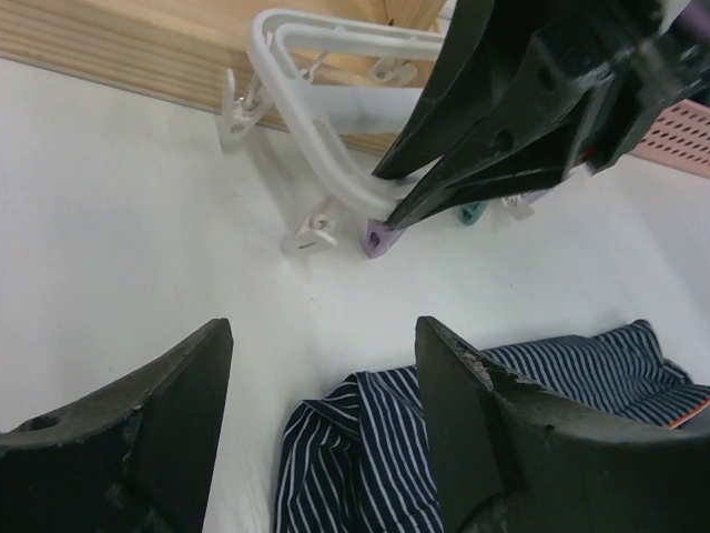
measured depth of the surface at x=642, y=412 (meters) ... 0.339
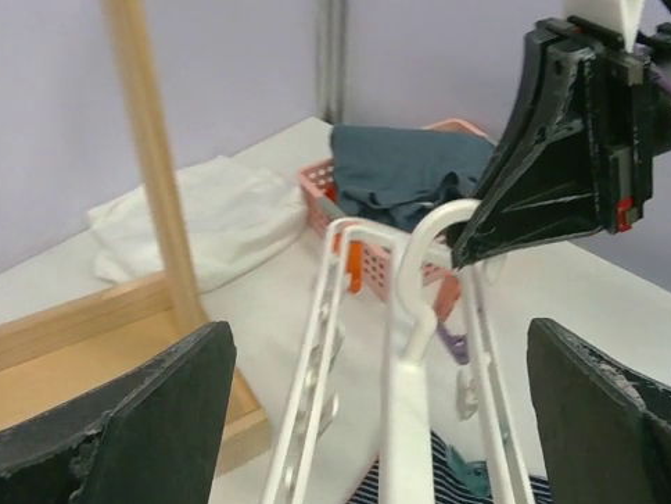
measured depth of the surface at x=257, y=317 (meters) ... 0.713
